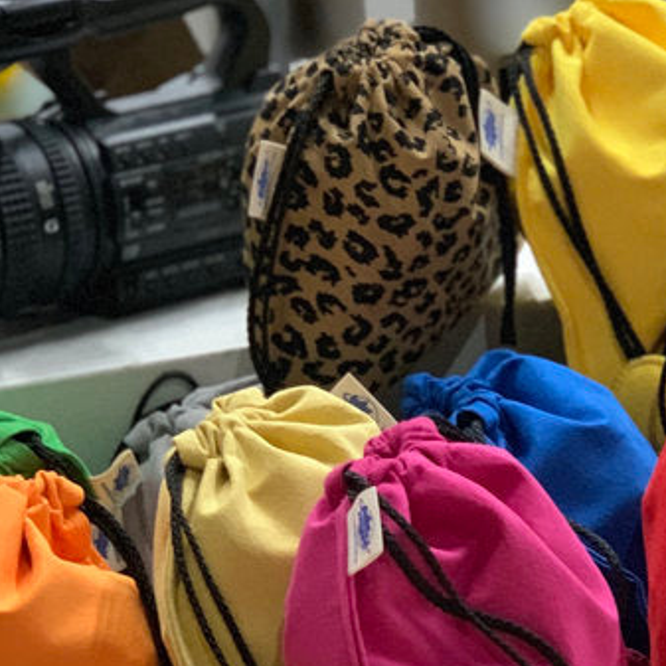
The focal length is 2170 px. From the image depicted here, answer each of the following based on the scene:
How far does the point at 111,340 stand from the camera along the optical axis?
1.34 m

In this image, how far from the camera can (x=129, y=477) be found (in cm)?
111

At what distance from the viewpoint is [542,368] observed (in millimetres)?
1118

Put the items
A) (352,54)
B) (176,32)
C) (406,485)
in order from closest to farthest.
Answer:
(406,485), (352,54), (176,32)

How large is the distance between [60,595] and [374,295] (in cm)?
27

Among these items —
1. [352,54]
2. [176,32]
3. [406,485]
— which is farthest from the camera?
[176,32]

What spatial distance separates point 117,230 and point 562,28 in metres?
0.31

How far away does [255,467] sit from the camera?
1027 mm

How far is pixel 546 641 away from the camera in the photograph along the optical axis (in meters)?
0.96

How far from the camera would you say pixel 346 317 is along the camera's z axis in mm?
1205

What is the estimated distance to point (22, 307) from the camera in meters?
1.35

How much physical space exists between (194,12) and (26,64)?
153 millimetres

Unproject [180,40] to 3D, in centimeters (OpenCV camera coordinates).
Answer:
(-10, -20, 150)

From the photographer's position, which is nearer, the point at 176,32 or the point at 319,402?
the point at 319,402

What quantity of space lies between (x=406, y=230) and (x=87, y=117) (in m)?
0.28

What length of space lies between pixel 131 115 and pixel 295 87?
23 cm

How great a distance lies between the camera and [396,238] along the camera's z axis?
119cm

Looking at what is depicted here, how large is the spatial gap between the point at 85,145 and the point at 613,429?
43 centimetres

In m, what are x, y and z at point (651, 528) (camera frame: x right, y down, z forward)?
(0.15, 0.09, 1.02)

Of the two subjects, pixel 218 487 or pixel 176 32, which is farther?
pixel 176 32

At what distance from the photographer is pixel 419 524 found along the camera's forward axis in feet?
3.15

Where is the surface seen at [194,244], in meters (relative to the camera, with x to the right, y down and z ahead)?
(-0.09, -0.06, 1.40)

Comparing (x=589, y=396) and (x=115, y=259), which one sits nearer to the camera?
(x=589, y=396)
